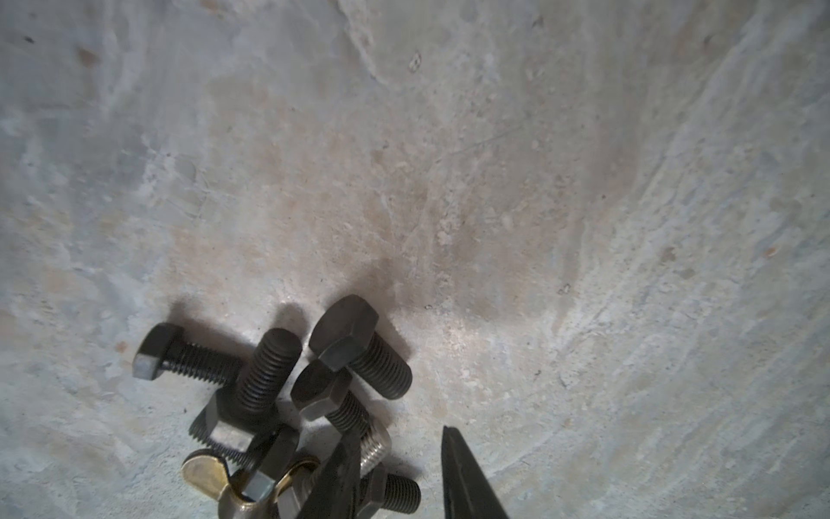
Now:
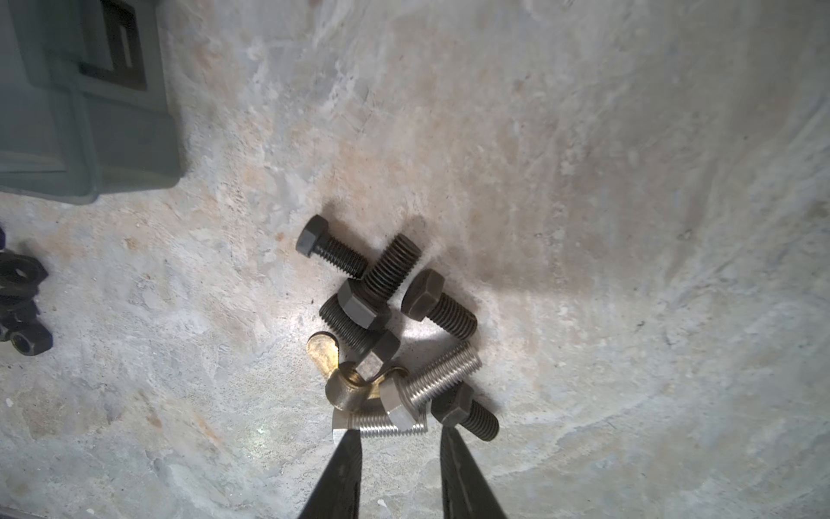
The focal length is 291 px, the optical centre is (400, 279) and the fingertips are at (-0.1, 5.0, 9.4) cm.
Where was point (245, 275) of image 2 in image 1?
[85, 396]
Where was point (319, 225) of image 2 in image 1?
[160, 342]
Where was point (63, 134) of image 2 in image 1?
out of view
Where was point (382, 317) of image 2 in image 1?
[267, 426]
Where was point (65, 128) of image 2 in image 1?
out of view
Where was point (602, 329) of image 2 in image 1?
[504, 383]
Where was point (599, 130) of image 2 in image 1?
[470, 198]
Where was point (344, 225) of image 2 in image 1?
[203, 324]
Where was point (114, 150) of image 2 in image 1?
out of view
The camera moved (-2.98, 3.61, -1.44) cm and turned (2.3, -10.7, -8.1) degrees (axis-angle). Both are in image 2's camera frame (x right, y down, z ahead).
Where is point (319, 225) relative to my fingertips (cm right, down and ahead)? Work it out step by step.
Same point in image 1: (160, 342)
Lens distortion: small, but non-square pixels can throw off triangulation
Depth by eye ≈ 13.0 cm
Right of the camera ≈ -3.6 cm
Down from the camera ≈ -2.2 cm
Offset = (right, down, depth) − fingertips = (-3.6, -2.2, 13.0) − (-0.1, 5.0, 9.4) = (-3.5, -7.2, 3.6) cm
If I closed now, would that point be between the fingertips? no
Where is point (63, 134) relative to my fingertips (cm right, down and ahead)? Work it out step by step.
Same point in image 1: out of view, so can't triangulate
Depth by eye ≈ 9.7 cm
Right of the camera ≈ -11.2 cm
Down from the camera ≈ -4.6 cm
Offset = (right, down, depth) − fingertips = (-11.2, -4.6, 9.7) − (-0.1, 5.0, 9.4) = (-11.1, -9.6, 0.3) cm
If I closed now, would that point be between the fingertips? no
